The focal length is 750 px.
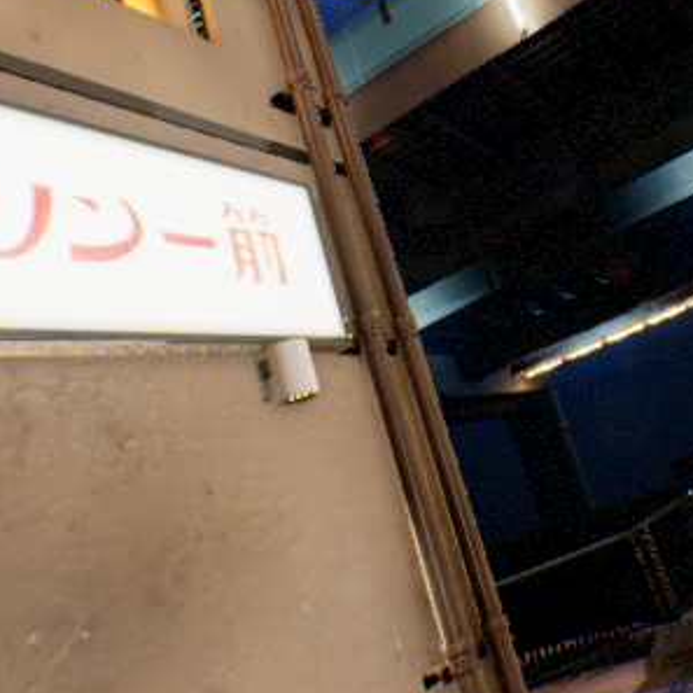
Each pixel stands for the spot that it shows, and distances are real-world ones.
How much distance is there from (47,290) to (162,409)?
1.05 meters

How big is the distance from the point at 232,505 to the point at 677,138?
1330cm

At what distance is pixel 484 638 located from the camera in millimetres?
6362

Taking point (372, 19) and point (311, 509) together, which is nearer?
point (311, 509)

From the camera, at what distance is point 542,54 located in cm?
1335

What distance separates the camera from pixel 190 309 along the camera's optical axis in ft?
17.2

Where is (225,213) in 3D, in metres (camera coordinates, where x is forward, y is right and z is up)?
(5.80, -0.89, 1.04)

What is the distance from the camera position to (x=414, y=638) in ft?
20.0

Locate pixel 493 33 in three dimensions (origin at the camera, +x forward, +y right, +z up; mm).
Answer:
(12650, 2641, 5710)

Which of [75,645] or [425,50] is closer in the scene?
[75,645]

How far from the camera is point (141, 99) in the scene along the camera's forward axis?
5.90 m

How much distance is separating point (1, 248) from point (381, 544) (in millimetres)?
3452

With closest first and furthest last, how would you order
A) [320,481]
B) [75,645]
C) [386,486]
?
1. [75,645]
2. [320,481]
3. [386,486]

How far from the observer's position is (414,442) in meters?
6.31

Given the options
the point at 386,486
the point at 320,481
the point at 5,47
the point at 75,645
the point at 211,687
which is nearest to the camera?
the point at 75,645

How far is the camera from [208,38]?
23.0ft

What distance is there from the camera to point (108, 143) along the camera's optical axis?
5.19 meters

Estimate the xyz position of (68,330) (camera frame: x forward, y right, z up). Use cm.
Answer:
(454, -149, 15)

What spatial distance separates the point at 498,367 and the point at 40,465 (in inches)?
1300

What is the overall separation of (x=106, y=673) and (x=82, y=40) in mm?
4132

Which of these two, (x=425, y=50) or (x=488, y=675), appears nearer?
(x=488, y=675)

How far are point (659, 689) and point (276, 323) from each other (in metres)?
5.60

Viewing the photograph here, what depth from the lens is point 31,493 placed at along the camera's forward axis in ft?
14.4
